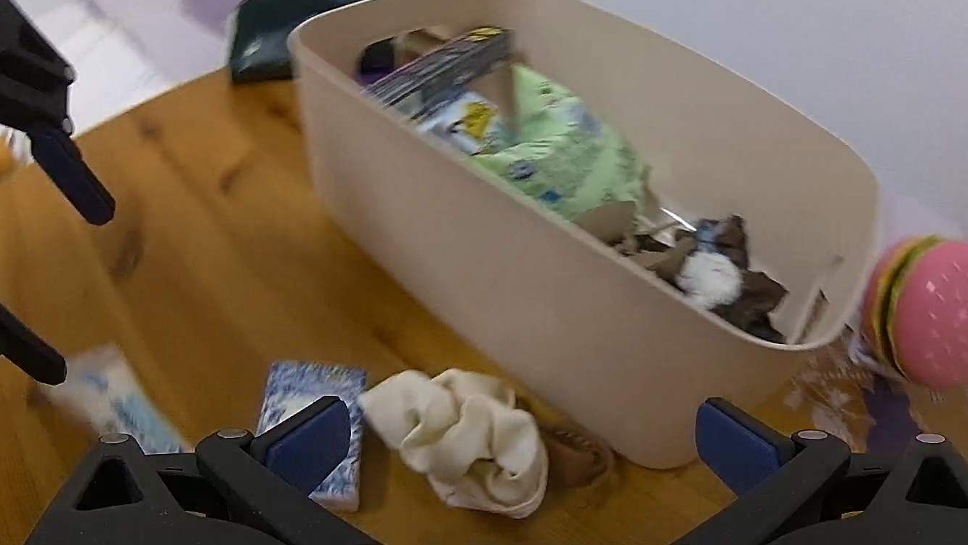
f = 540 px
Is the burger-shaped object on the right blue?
No, it's mostly pink.

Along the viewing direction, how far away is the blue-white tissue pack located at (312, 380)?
The depth is 228 mm.

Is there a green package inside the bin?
Yes, there is.

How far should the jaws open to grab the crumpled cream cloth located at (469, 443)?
79 mm, roughly.

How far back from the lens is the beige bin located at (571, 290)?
194 mm, roughly.

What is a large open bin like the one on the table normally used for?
Holding or storing things.

